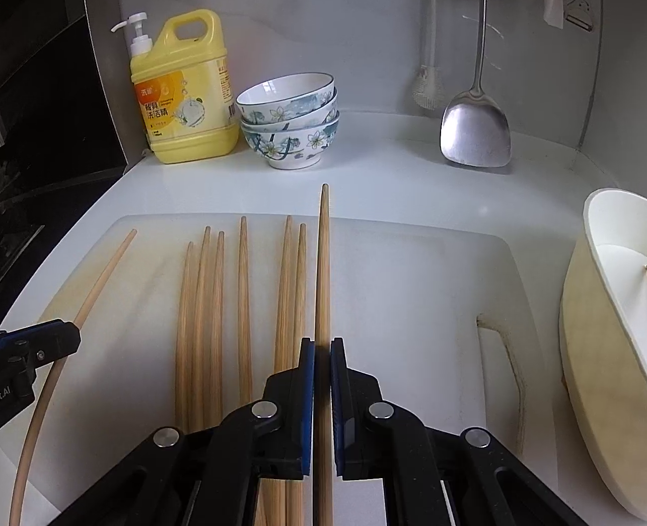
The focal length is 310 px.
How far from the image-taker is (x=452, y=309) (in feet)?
0.617

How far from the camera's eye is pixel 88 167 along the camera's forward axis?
1.437 feet

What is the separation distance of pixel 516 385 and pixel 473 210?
0.193 meters

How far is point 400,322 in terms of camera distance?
182 mm

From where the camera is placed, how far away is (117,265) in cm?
23.7

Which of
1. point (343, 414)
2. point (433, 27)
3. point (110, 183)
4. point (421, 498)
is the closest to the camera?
point (421, 498)

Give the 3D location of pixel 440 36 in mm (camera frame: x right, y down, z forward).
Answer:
(158, -310, 315)

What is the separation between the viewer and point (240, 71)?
1.278 feet

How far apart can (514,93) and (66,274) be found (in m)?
0.633

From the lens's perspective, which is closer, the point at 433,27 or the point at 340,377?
the point at 340,377

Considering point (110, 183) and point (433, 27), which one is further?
point (110, 183)

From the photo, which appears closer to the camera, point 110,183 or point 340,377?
point 340,377

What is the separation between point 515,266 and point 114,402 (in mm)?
304

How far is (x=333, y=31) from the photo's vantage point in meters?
0.341

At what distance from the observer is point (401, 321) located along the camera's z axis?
183 mm

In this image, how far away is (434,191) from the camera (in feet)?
1.037

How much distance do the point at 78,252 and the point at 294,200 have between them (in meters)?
0.266

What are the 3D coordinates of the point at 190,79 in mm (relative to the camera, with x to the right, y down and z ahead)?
(-173, -243, 328)

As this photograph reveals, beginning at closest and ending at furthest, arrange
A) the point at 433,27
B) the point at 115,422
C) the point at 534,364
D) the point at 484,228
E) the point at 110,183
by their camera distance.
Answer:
the point at 115,422
the point at 534,364
the point at 484,228
the point at 433,27
the point at 110,183

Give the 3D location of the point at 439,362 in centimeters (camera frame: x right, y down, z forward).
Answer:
(6.6, 5.6, 16.1)

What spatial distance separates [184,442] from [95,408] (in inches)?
5.73

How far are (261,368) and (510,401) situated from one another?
0.144 metres

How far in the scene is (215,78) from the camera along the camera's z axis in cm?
33.7
